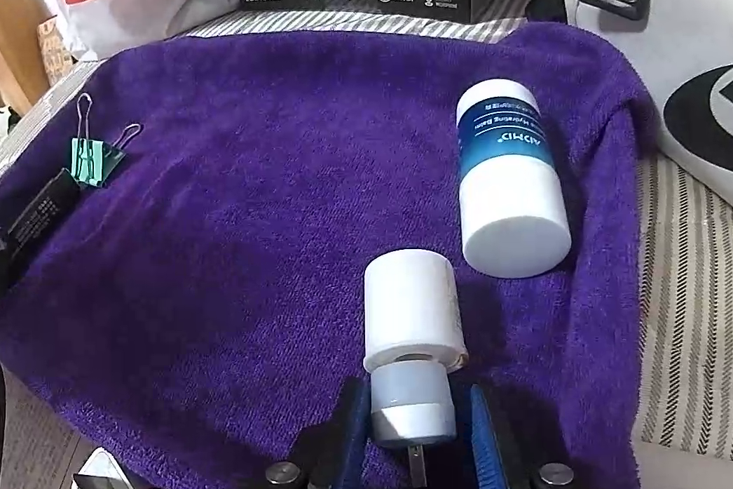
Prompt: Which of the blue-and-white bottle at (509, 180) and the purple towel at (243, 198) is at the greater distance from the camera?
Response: It would be the purple towel.

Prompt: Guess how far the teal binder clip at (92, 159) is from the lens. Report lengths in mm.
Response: 188 mm from the camera.

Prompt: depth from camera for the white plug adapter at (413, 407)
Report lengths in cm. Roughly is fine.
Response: 11 cm from the camera.

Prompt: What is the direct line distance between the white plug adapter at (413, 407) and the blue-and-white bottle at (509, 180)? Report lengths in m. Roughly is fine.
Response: About 0.07 m, straight-line.

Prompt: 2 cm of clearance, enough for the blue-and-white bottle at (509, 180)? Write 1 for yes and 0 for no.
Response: 0

